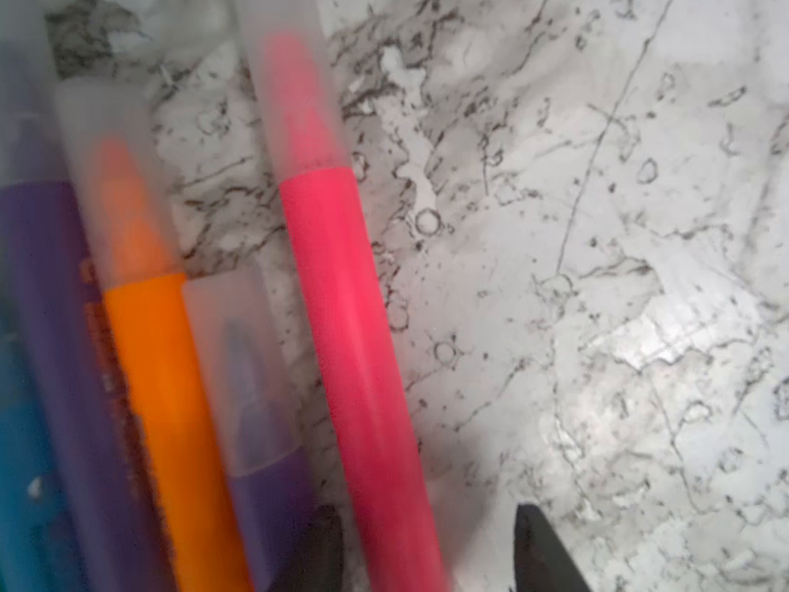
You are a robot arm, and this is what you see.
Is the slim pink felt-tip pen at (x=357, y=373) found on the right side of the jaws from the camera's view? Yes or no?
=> No
